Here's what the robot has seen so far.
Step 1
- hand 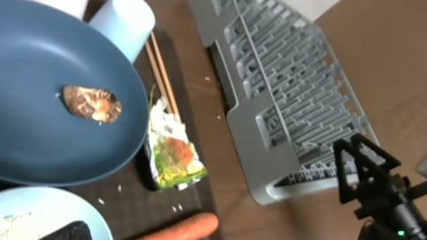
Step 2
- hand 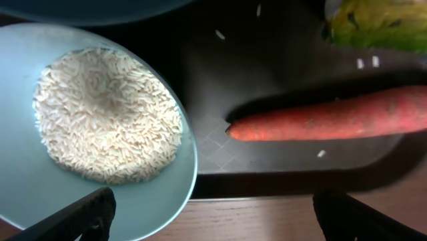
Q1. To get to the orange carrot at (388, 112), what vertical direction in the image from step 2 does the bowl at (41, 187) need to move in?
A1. Up

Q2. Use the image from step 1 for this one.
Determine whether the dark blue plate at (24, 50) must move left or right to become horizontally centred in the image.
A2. Right

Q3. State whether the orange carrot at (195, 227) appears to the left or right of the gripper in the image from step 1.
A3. Left

